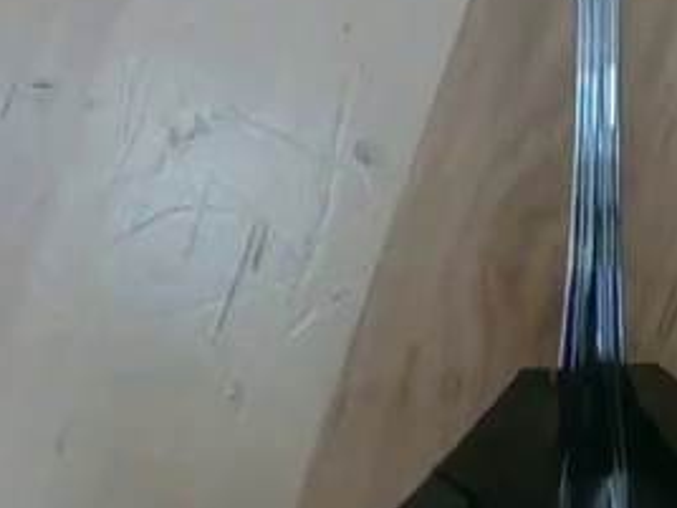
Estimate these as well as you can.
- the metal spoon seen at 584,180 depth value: 102 millimetres.
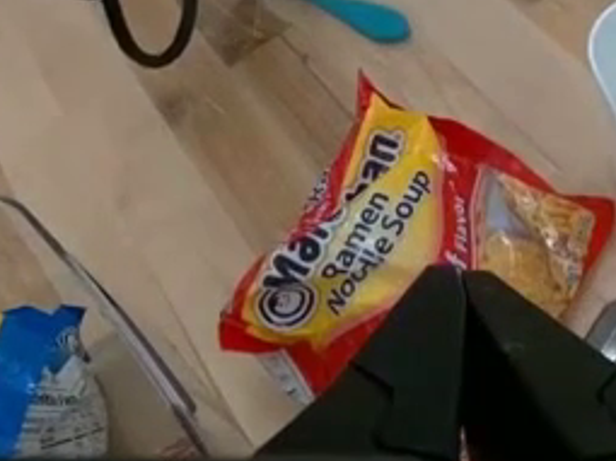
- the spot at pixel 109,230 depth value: 402 millimetres.
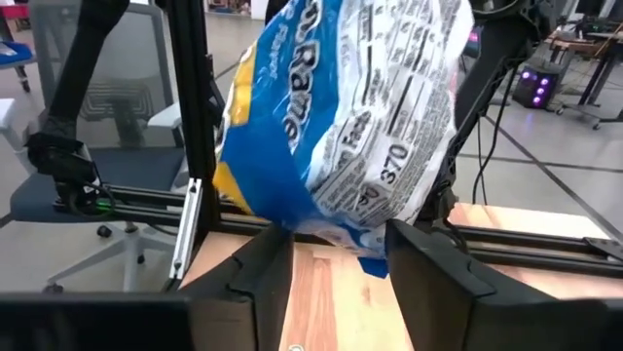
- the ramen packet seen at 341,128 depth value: 94 millimetres.
